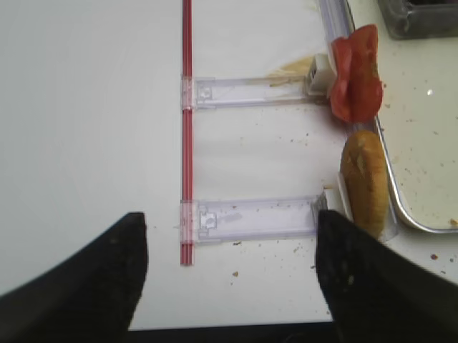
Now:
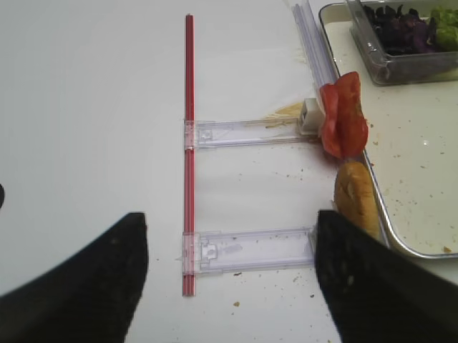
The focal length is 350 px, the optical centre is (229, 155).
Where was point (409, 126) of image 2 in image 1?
[425, 87]
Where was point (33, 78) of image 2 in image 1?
[14, 24]
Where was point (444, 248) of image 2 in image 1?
[451, 220]
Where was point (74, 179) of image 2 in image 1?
[64, 140]
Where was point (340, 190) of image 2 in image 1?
[349, 160]
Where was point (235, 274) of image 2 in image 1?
[234, 244]
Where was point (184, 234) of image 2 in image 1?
[182, 202]
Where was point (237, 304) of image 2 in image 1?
[236, 273]
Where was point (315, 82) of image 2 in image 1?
[327, 34]
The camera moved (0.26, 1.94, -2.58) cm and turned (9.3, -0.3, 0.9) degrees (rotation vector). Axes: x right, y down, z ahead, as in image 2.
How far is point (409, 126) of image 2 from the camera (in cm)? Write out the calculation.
In image 1: (425, 87)
Lens distortion: small
Without the rotation = (425, 87) rotated by (-9.3, 0.3, -0.9) degrees = (423, 142)
Disparity in y = 142 − 126 = 16 px
Pixels from centre = 142 − 155 = -13 px
Depth = (focal length × move down − pixels from centre × move ahead) / disparity = (350 × 1.94 − (-13) × (-2.58)) / 16 = (679 − 33.54) / 16 = 645.46 / 16 = 40.3 cm
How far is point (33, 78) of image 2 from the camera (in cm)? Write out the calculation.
In image 1: (14, 24)
Lens distortion: small
Without the rotation = (14, 24) rotated by (-9.3, 0.3, -0.9) degrees = (24, 89)
Disparity in y = 89 − 78 = 11 px
Pixels from centre = 89 − 155 = -66 px
Depth = (focal length × move down − pixels from centre × move ahead) / disparity = (350 × 1.94 − (-66) × (-2.58)) / 11 = (679 − 170.28) / 11 = 508.72 / 11 = 46.2 cm
